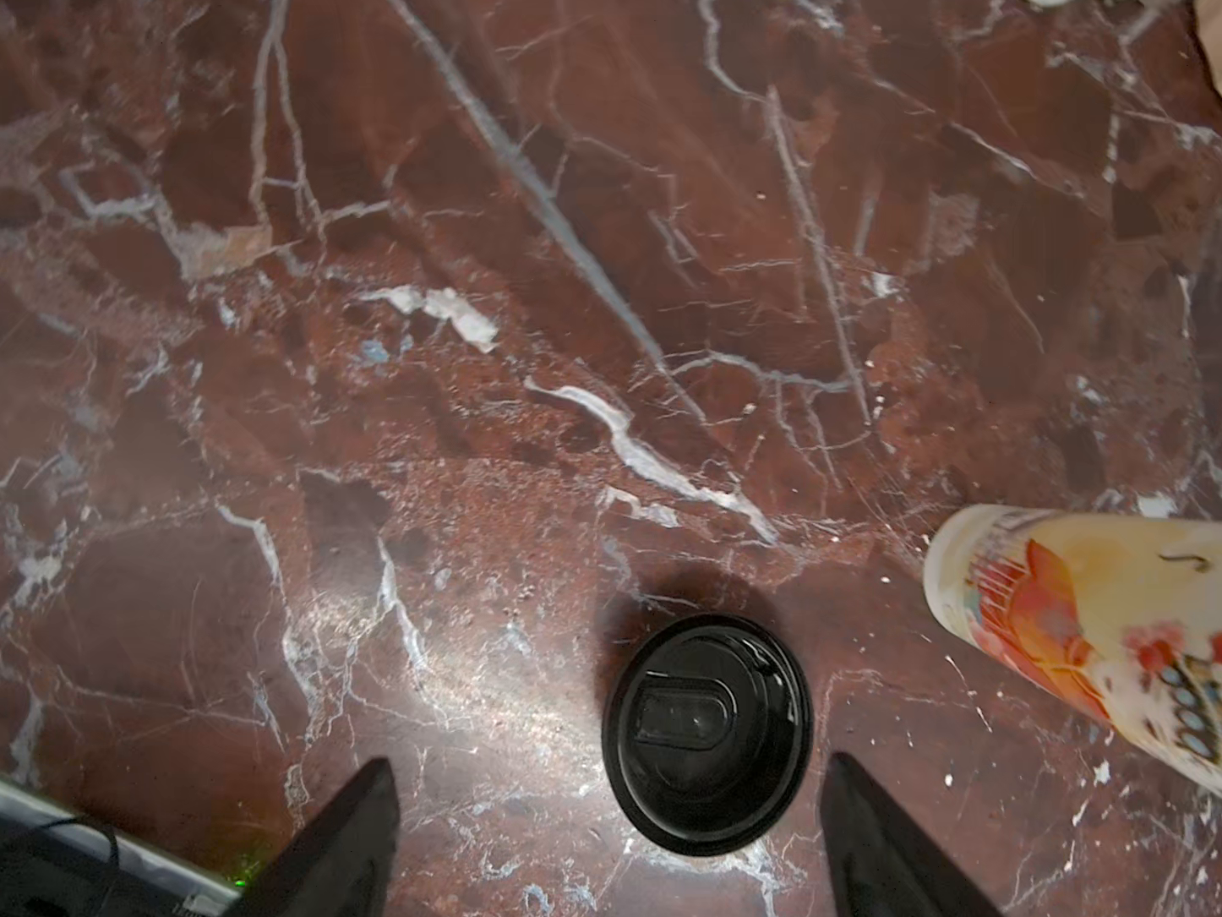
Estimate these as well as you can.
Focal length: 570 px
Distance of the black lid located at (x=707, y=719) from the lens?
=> About 25 centimeters
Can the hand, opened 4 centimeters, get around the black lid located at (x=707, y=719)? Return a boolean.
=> False
